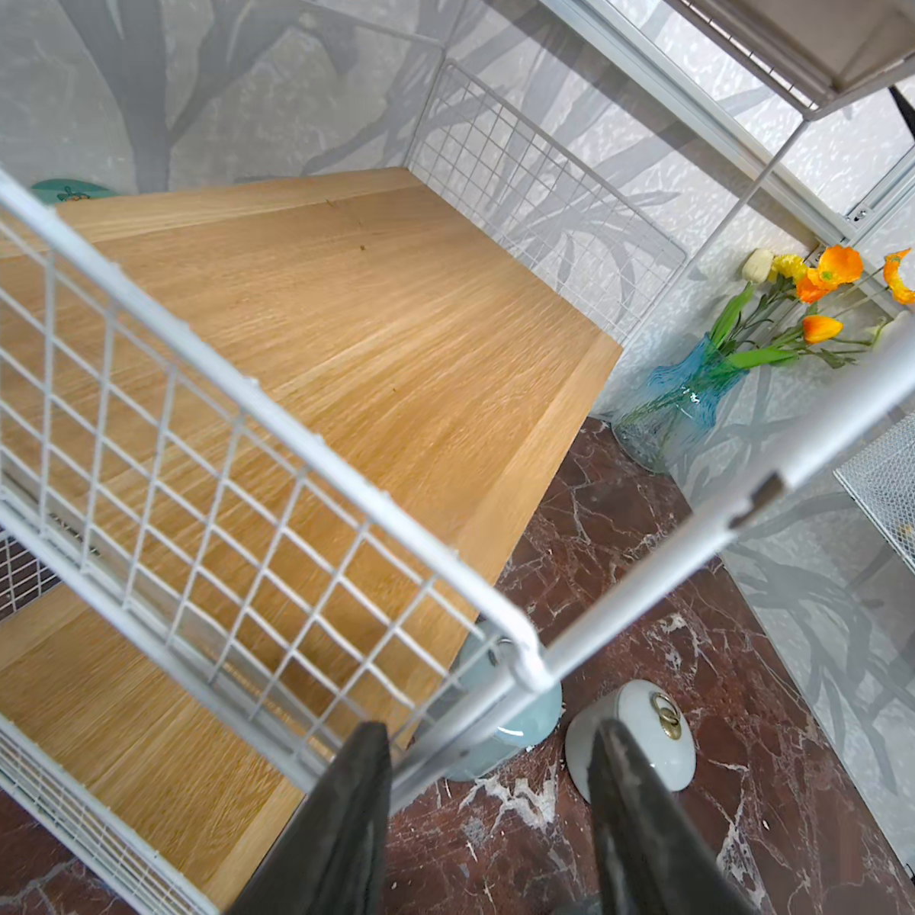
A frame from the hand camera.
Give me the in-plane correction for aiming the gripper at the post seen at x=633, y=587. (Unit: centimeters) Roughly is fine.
right 2 cm, then up 5 cm
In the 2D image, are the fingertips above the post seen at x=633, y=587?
no
